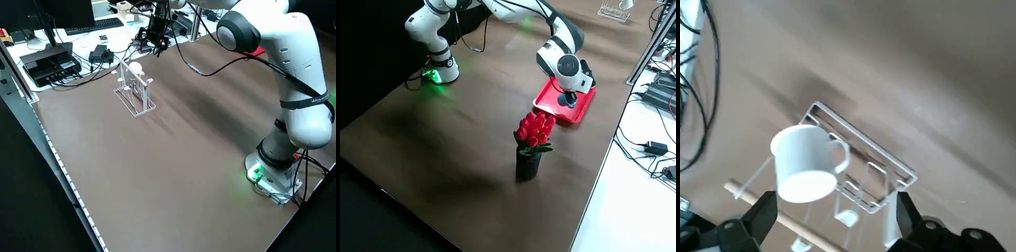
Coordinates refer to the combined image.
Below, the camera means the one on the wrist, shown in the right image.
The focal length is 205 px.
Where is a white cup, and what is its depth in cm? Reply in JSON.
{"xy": [806, 163], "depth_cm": 21.3}
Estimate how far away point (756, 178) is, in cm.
46.4
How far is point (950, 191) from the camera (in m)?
0.381
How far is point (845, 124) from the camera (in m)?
0.360
